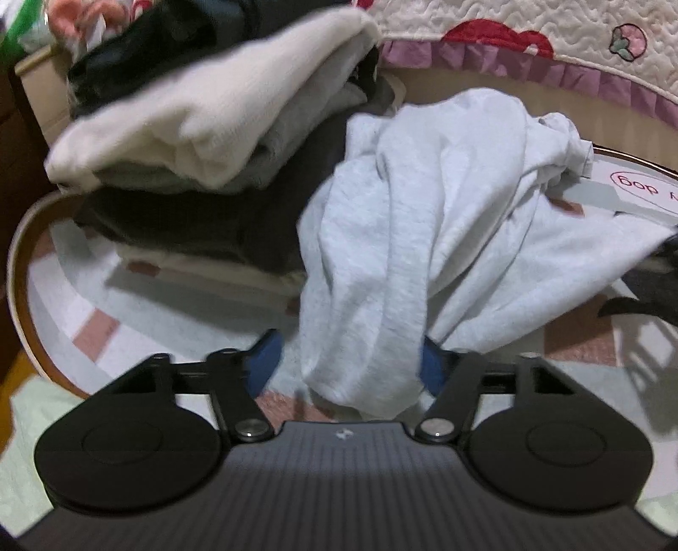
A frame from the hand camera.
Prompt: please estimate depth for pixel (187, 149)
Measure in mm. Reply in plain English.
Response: The camera sees pixel (187, 149) at a depth of 136 mm.

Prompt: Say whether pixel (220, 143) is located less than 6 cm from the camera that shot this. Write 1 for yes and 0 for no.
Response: 0

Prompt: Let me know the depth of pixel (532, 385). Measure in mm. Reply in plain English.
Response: From where the picture was taken, pixel (532, 385) is about 70 mm away.

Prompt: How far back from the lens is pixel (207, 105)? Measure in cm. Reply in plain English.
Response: Along the camera's viewing axis, pixel (207, 105) is 12.3 cm out.

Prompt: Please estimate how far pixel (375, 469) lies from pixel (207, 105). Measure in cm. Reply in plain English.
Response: The actual distance between pixel (375, 469) and pixel (207, 105) is close to 14.9 cm.

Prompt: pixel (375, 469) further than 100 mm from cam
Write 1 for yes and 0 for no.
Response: 0

